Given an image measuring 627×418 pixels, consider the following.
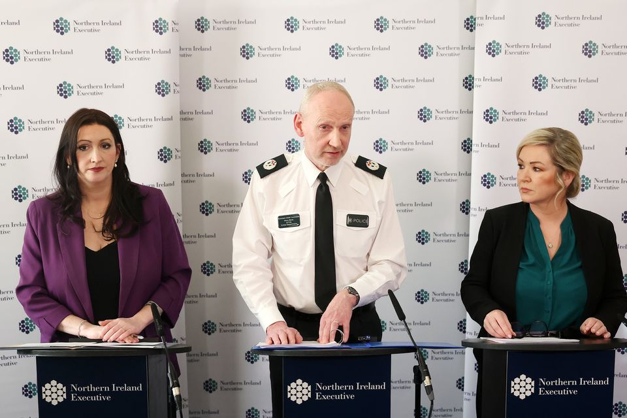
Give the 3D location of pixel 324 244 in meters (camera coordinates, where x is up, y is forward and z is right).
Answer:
(-0.15, 2.64, 0.05)

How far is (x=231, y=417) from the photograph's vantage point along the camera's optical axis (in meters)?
3.69

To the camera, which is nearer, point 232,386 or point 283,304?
point 283,304

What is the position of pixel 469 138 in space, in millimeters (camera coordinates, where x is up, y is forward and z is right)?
(416, 3613, 926)

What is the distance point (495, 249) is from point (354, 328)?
28.9 inches

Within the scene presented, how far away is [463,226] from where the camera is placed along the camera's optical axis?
12.0ft

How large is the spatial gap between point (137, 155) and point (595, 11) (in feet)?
8.86

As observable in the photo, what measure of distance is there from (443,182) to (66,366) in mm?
2344

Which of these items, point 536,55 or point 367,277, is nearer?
point 367,277

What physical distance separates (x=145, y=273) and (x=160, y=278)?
118 millimetres

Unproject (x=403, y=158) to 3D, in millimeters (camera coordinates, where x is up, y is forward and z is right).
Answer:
(298, 3598, 529)

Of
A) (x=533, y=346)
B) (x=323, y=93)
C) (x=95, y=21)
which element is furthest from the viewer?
(x=95, y=21)

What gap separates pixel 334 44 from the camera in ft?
11.6

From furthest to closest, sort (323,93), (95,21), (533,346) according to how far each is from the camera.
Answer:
1. (95,21)
2. (323,93)
3. (533,346)

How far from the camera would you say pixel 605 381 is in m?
2.14

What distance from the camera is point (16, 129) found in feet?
11.1

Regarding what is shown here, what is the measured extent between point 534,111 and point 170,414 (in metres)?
2.54

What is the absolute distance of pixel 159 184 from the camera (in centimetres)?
339

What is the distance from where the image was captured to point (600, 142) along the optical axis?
3.50 meters

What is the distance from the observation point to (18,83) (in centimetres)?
338

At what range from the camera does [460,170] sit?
363 centimetres

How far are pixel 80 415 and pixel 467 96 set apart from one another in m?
2.66

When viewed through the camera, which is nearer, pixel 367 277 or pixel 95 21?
pixel 367 277
